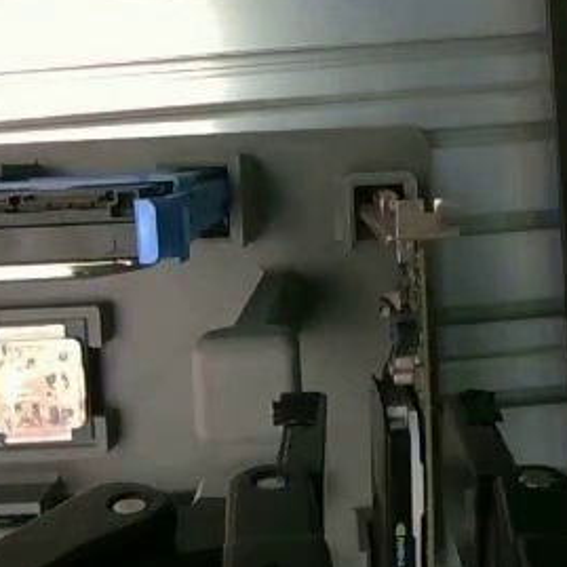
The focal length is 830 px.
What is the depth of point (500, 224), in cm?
37.0
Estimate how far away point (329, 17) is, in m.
0.368
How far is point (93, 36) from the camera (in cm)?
36.8
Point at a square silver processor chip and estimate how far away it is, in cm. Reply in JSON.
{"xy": [32, 376], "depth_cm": 34.7}
